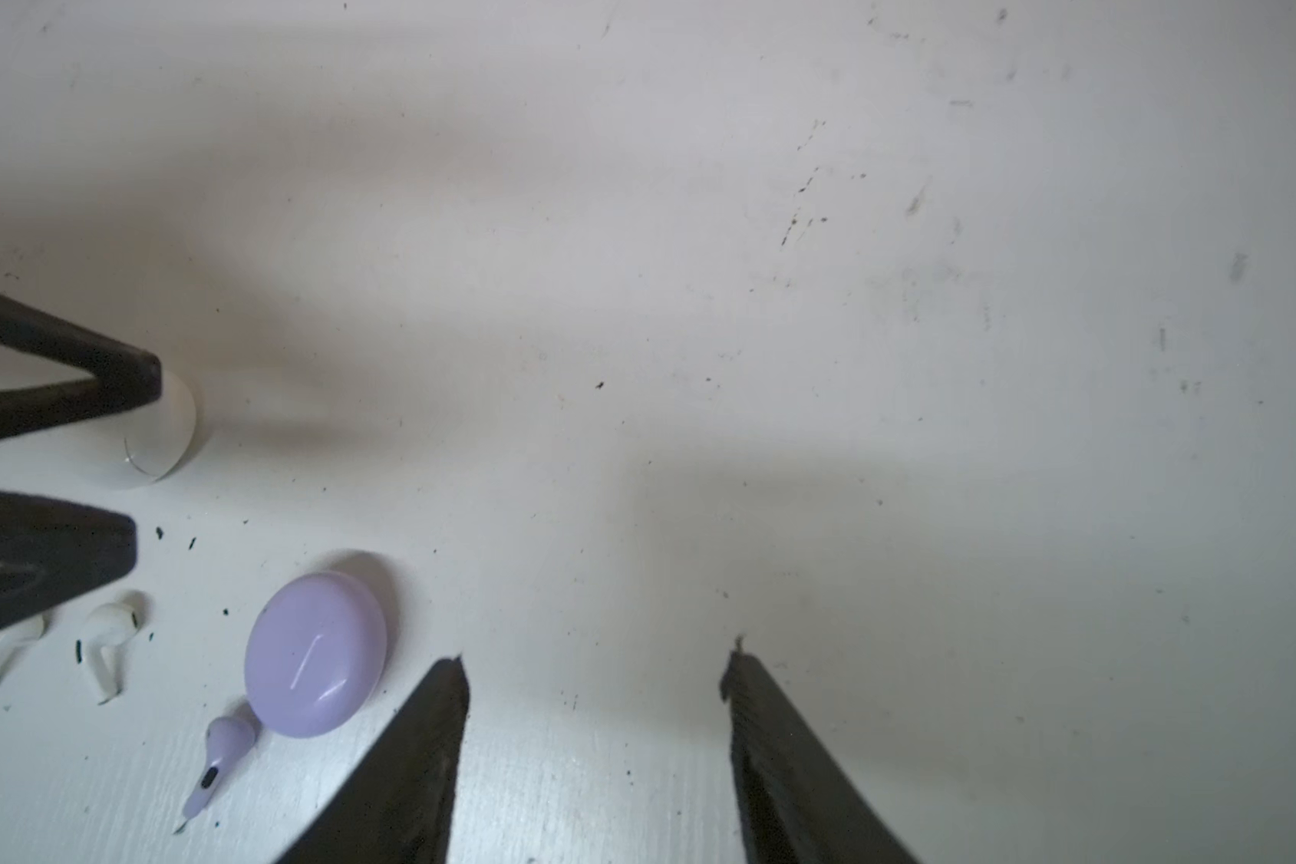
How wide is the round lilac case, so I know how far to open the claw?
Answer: Maybe 4.8 cm.
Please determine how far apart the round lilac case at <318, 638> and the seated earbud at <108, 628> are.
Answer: Close to 8.8 cm.
